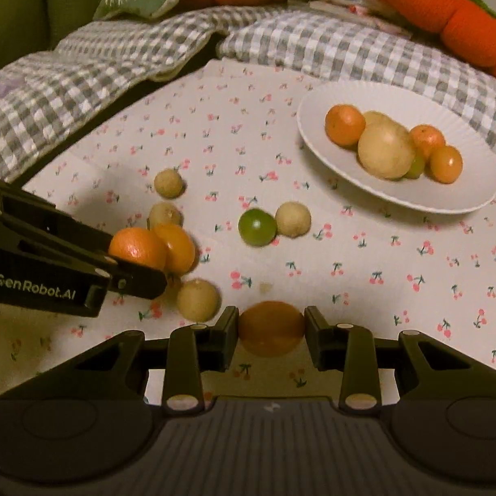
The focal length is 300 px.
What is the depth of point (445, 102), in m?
0.319
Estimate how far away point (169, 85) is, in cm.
37.9
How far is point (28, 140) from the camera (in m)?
0.261
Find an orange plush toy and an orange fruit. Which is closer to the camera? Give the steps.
Orange plush toy: at (456, 17), depth ≈ 29.8 cm
Orange fruit: at (176, 248), depth ≈ 19.5 cm
Compare the depths: 19.5 < 29.8
Closer: orange fruit
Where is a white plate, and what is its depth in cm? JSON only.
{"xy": [456, 196], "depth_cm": 22.0}
